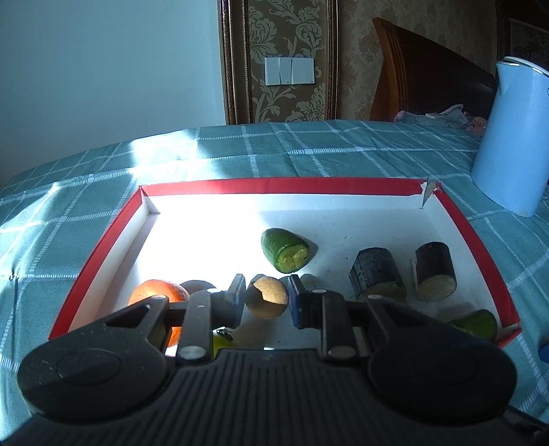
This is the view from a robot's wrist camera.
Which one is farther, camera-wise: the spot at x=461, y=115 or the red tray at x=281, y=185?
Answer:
spot at x=461, y=115
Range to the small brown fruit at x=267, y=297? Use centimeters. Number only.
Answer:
13.6
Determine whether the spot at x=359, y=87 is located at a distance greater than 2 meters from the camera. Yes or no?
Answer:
no
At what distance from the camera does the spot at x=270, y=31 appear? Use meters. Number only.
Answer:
0.599
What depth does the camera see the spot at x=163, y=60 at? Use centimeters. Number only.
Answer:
57.3
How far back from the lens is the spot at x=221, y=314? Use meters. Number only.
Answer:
0.099
